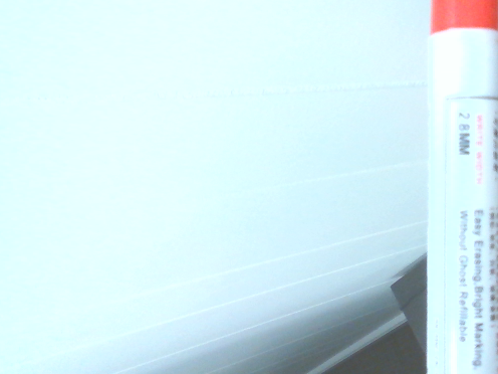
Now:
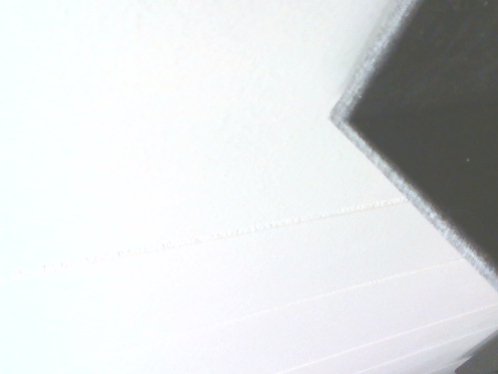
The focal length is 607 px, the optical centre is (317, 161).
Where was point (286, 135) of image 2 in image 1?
[402, 0]
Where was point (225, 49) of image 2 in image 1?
out of view
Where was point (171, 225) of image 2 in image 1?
[289, 75]
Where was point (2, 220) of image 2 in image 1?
[191, 40]
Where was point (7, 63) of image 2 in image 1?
out of view
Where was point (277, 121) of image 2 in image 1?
out of view
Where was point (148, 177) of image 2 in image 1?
[300, 20]
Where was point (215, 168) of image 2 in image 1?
[344, 22]
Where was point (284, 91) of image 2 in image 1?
out of view
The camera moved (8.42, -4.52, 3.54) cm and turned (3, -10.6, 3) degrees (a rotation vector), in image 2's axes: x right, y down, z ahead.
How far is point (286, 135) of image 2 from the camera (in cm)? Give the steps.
In image 1: (402, 0)
Lens distortion: small
With the camera's turn undone = (402, 0) rotated by (-3, 10.6, -3) degrees = (511, 20)
Parallax in x = 511 - 286 = 225 px
Pixels from centre = 511 - 317 = 194 px
Depth = (focal length * move right - pixels from centre * move ahead) / parallax = (607 * 8.42 - 194 * 3.54) / 225 = (5110.94 - 686.76) / 225 = 4424.18 / 225 = 19.7 cm
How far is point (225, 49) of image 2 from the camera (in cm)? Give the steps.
In image 1: out of view, so can't triangulate
Depth ~ 15.8 cm
